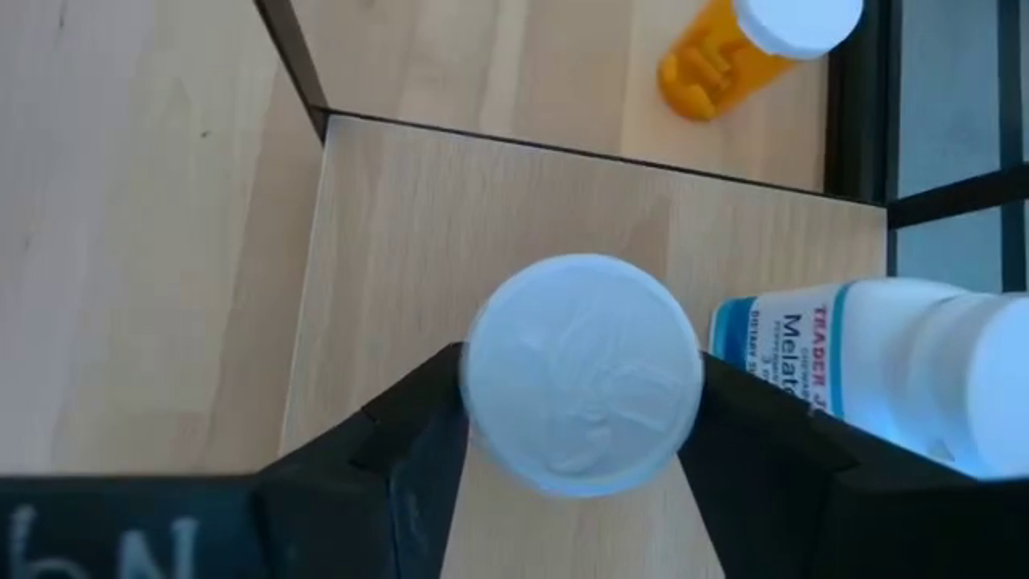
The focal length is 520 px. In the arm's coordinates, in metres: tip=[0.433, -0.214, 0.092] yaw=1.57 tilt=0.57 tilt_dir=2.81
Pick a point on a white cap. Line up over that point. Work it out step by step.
White cap: at (582, 394)
Spot straight below the gripper: (562, 377)
Gap right in the image ≈ -0.004 m
Gap up in the image ≈ -0.003 m
Image right, in the arm's axes = (cos(yaw), sin(yaw)) = (cos(1.57), sin(1.57)) = (0.001, 1.000)
Image up, in the arm's axes = (-sin(yaw), cos(yaw)) = (-1.000, 0.001)
Move = gap right * image right + gap up * image up = -0.004 * (0.001, 1.000) + (-0.003) * (-1.000, 0.001) = (0.003, -0.004) m
New position = tip + move = (0.433, -0.214) + (0.003, -0.004) = (0.436, -0.218) m
Distance to move = sqrt(0.003^2 + (-0.004)^2) = 0.005 m
Lined up to begin with (within 0.02 m)? 0.005 < 0.02, so yes
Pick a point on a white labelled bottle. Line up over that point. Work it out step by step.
White labelled bottle: at (870, 362)
Spot straight below the gripper: (562, 377)
Gap right in the image ≈ 0.061 m
Gap up in the image ≈ 0.003 m
Image right, in the arm's axes = (cos(yaw), sin(yaw)) = (cos(1.57), sin(1.57)) = (0.001, 1.000)
Image up, in the arm's axes = (-sin(yaw), cos(yaw)) = (-1.000, 0.001)
Move = gap right * image right + gap up * image up = 0.061 * (0.001, 1.000) + 0.003 * (-1.000, 0.001) = (-0.003, 0.061) m
New position = tip + move = (0.433, -0.214) + (-0.003, 0.061) = (0.430, -0.153) m
Distance to move = sqrt((-0.003)^2 + 0.061^2) = 0.061 m
Lined up to begin with (within 0.02 m)? 0.061 >= 0.02, so no
